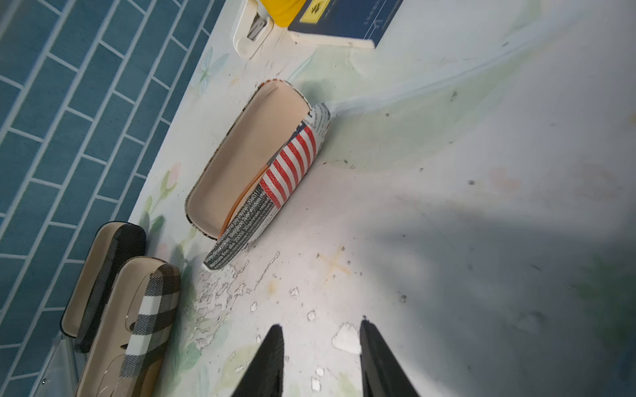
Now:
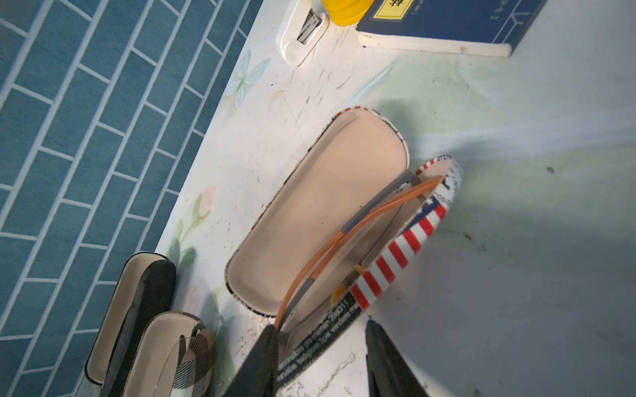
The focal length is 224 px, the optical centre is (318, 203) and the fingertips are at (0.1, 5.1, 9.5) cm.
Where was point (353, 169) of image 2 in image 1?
[276, 123]
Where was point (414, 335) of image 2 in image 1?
[313, 227]
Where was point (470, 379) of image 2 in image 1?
[340, 242]
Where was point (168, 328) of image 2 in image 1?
[138, 270]
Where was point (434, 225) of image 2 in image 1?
[304, 138]
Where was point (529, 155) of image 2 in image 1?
[379, 108]
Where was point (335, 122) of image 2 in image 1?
[261, 90]
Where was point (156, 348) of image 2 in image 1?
[128, 288]
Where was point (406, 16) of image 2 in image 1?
[319, 20]
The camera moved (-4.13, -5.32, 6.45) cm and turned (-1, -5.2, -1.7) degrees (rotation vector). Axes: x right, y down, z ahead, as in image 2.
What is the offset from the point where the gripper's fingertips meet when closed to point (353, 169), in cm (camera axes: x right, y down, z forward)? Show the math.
Same point in image 1: (276, 123)
Lens distortion: small
With the camera's turn undone = (276, 123) rotated by (1, 5.2, 1.7) degrees = (299, 119)
Shift in x = 299 - 353 = -54 px
Pixels from centre = 299 - 318 = -19 px
Depth = (focal length · move right - pixels from centre · move ahead) / shift = (224 · (-4.13) - (-19) · 6.45) / (-54) = (-925.12 - (-122.55)) / (-54) = -802.57 / (-54) = 14.9 cm
Right of the camera ≈ 2.4 cm
Down from the camera ≈ -2.1 cm
Offset = (right, down, depth) - fingertips = (2.4, -2.1, 14.9) - (0.1, 5.1, 9.5) = (2.3, -7.2, 5.4) cm
Between the fingers? no
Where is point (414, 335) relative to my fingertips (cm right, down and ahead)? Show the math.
Same point in image 1: (313, 227)
Lens distortion: small
With the camera's turn undone = (313, 227) rotated by (1, 5.2, 1.7) degrees = (333, 223)
Shift in y = 223 - 335 = -112 px
Pixels from centre = 223 - 203 = 20 px
Depth = (focal length · move down - pixels from centre · move ahead) / shift = (224 · (-5.32) - 20 · 6.45) / (-112) = (-1191.68 - 129) / (-112) = -1320.68 / (-112) = 11.8 cm
Right of the camera ≈ 5.1 cm
Down from the camera ≈ 6.5 cm
Offset = (right, down, depth) - fingertips = (5.1, 6.5, 11.8) - (0.1, 5.1, 9.5) = (5.0, 1.4, 2.3) cm
Between the fingers? no
